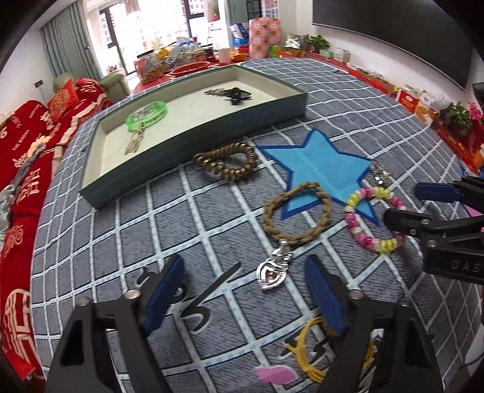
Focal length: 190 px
Prompt: Does the pale charm appear somewhere other than left of the photo's centre?
Response: No.

Prompt: One statement says the pale charm is right of the image centre; another says it is left. Which should be accepted, the second or the first?
Response: The second.

Prompt: If the items were numbered upward starting from the bottom of the picture, which of the silver heart pendant or the pale charm gets the larger number?
Response: The pale charm.

Prompt: Looking from the bottom of the picture upward, is the silver heart pendant seen earlier than the pale charm?
Response: Yes.

